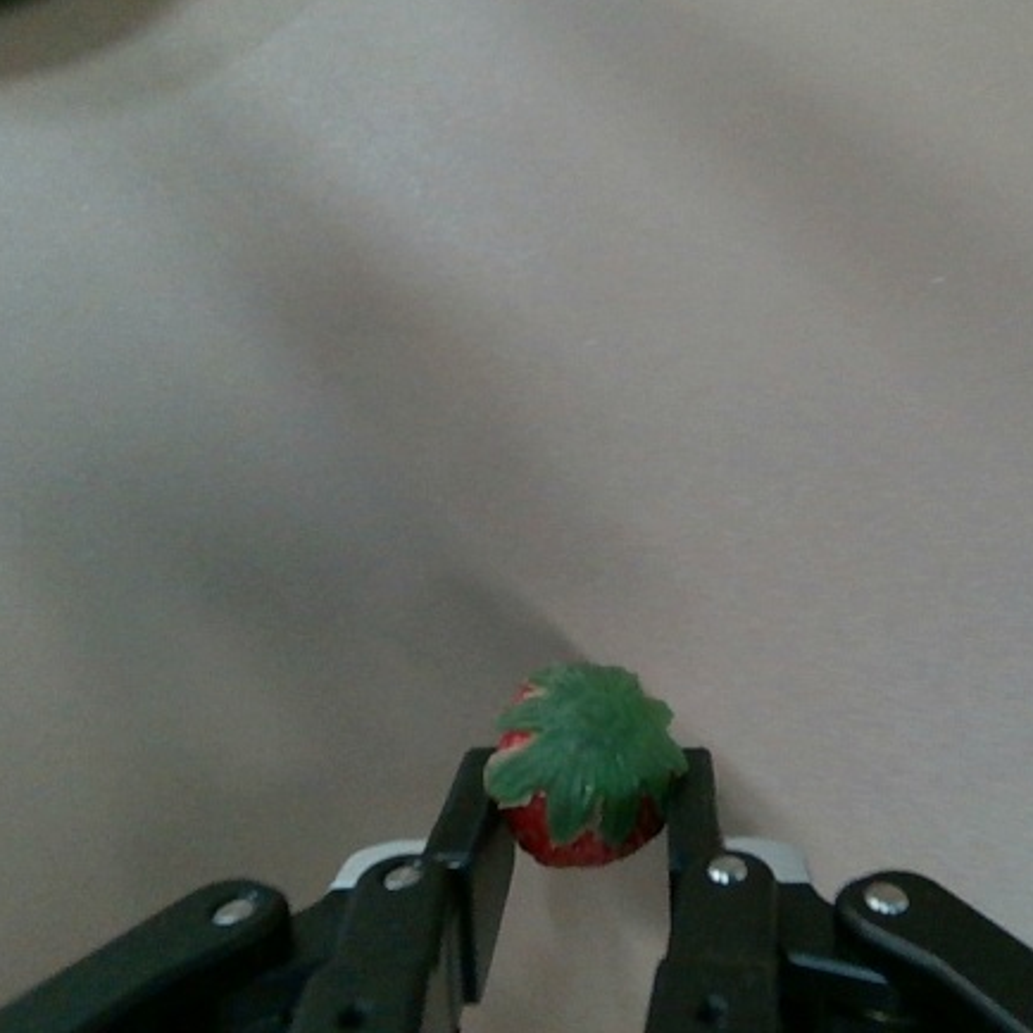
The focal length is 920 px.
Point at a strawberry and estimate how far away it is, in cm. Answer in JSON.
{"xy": [581, 767], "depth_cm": 13.8}
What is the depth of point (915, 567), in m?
0.194
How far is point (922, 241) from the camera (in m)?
0.215
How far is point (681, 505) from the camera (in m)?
0.204
